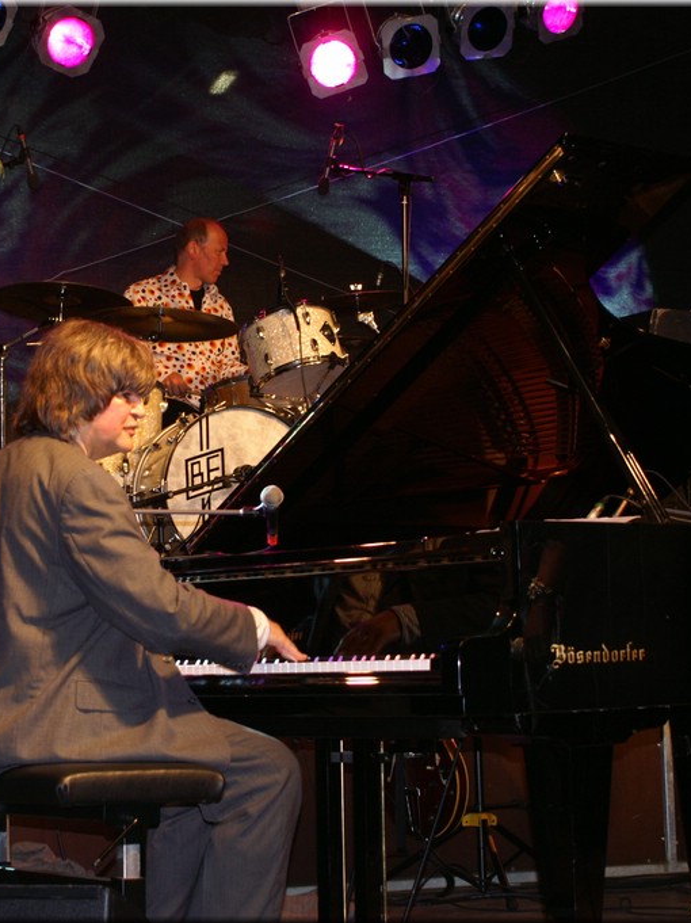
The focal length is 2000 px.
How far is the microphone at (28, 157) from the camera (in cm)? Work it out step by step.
Edge pixels: (22, 130), (36, 190)
Physical span across the line of sight ≈ 21.3 cm
Span in the image = sqrt((36 - 22)^2 + (190 - 130)^2) = 62 px
Distance from the camera = focal length * physical span / span in the image = 2000 * 21.3 / 62 = 687.1 cm
